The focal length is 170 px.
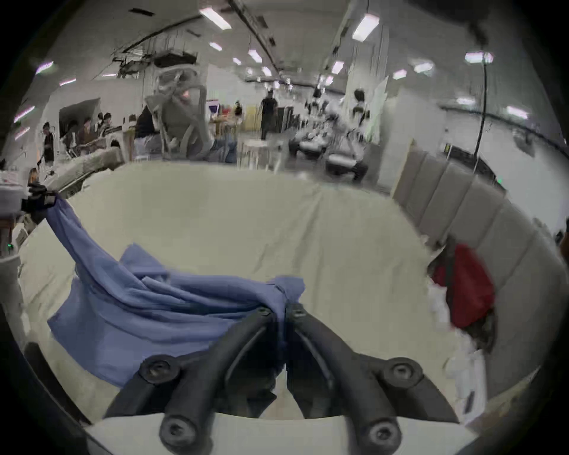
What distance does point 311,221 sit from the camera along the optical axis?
1.810ft

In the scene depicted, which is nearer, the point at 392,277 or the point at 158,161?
the point at 392,277

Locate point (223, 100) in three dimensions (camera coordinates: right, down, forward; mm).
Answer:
(-2354, -4909, 5005)

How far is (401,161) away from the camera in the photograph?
2.270 metres

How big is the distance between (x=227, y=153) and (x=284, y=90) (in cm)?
619.0

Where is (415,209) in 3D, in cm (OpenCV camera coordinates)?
(62.7, -8.6, 65.1)

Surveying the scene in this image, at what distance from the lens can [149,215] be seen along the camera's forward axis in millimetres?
448

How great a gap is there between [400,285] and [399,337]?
0.514 feet

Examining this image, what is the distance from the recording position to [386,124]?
2.258 meters

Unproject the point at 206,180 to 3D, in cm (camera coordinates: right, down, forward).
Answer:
(-36.5, -21.9, 71.3)

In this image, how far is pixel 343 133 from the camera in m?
2.863

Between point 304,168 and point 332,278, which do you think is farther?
point 304,168

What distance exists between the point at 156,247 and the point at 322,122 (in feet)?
11.608

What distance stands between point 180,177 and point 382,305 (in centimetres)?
95.2

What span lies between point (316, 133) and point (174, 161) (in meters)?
3.172

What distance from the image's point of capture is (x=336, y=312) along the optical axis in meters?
0.304

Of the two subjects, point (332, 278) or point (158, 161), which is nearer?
point (332, 278)

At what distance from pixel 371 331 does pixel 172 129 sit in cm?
150.0

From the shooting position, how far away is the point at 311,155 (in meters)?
3.264

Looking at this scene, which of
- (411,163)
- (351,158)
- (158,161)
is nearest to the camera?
(411,163)

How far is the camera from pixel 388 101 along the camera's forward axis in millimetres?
2112

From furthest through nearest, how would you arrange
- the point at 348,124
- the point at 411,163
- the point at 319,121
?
the point at 319,121, the point at 348,124, the point at 411,163

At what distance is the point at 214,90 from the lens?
15.192 ft
